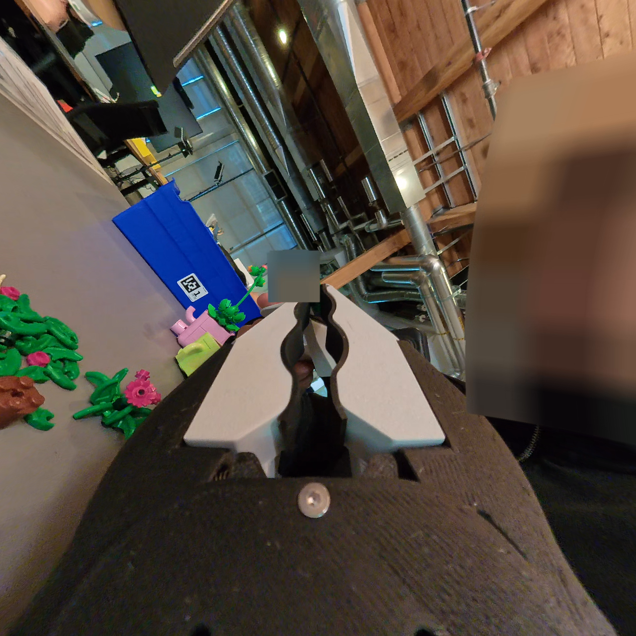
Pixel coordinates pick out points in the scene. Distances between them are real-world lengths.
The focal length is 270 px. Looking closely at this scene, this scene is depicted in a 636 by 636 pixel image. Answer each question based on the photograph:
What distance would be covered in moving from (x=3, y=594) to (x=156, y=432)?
0.207 feet

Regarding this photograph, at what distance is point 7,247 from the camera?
0.15 meters

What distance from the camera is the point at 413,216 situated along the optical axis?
2792 millimetres

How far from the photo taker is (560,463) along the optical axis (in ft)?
0.85

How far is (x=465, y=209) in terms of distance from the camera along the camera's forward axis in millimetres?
2831

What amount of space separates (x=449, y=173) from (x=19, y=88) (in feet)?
11.51

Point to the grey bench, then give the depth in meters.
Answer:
[69,240], 0.222 meters

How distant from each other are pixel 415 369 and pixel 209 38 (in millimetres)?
6938

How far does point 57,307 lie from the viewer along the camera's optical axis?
16.0 centimetres

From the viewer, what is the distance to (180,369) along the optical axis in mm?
272

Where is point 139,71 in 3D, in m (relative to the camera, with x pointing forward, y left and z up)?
(4.673, 3.118, 4.324)

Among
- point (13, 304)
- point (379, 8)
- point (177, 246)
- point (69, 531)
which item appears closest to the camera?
point (69, 531)

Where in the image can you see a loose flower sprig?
(120,396)

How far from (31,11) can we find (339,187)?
149.90 inches

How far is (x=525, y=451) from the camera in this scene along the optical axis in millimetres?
275

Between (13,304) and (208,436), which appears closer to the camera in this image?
(208,436)

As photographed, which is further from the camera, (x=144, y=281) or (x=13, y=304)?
(x=144, y=281)

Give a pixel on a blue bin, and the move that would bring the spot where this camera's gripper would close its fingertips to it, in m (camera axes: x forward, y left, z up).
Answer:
(179, 240), offset (0.251, 0.210, 0.102)

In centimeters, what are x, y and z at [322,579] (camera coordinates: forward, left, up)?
(4.1, -0.1, -4.0)

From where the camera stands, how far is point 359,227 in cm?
409.4
